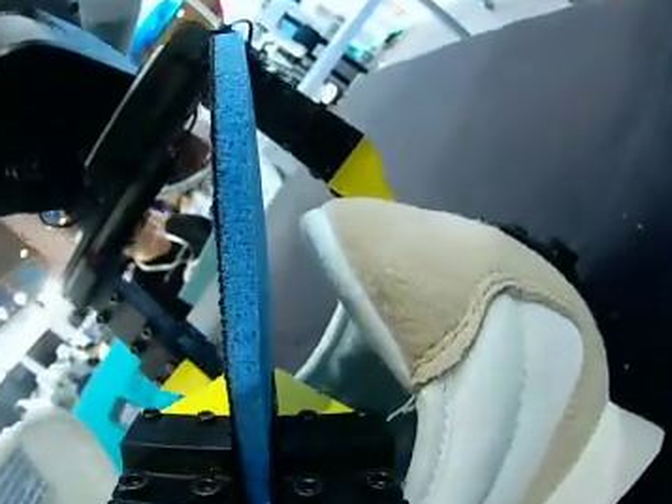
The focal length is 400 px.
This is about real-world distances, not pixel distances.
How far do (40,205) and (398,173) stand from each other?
1.101 ft

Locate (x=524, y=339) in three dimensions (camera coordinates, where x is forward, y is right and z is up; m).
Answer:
(0.072, 0.038, -0.017)

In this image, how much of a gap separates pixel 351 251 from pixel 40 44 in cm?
9.9

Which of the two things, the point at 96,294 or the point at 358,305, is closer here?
the point at 358,305

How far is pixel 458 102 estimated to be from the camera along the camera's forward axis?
14.04 inches

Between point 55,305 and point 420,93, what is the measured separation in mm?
6624

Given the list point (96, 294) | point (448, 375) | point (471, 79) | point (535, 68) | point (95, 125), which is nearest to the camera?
point (448, 375)

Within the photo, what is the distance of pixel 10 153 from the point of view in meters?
0.087

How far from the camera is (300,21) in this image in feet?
9.023

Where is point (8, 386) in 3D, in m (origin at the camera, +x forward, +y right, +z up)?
(4.148, -4.646, -2.159)

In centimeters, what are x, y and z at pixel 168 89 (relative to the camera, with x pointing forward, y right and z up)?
(12.0, -5.6, 5.6)

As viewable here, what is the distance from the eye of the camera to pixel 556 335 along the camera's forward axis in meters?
0.072

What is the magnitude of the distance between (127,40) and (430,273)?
0.298 metres

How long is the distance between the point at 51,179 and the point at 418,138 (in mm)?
352

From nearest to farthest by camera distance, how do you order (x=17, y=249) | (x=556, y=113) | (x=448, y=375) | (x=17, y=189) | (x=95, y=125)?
1. (x=448, y=375)
2. (x=17, y=189)
3. (x=95, y=125)
4. (x=556, y=113)
5. (x=17, y=249)

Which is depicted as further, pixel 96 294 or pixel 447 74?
pixel 447 74

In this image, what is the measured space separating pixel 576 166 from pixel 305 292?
301mm

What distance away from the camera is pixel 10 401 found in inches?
158.45

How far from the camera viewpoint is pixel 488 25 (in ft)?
7.306

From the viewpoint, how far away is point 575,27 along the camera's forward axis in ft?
0.757

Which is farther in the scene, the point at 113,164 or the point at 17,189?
the point at 113,164

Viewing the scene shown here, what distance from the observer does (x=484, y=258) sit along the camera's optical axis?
7.6cm

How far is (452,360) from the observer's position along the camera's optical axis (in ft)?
0.231
